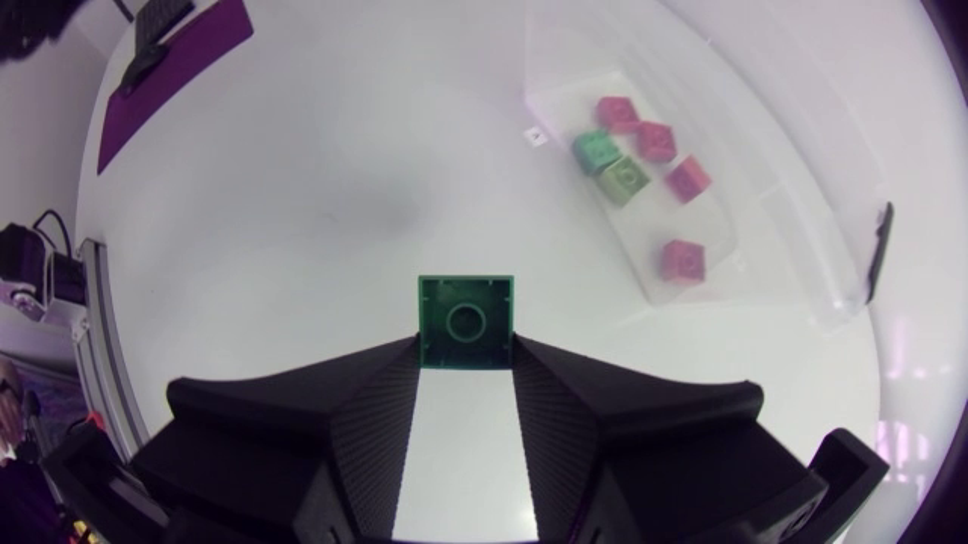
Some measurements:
Operator: How wide is the dark green duplo brick, for grasping purposes? Tell me briefly.
Robot: About 0.029 m.
Operator: Estimate depth: the container. Tell me briefly.
Robot: Roughly 0.106 m.
Operator: Report the depth value at the dark green duplo brick. Answer in a sentence.
Robot: It's about 0.107 m away.
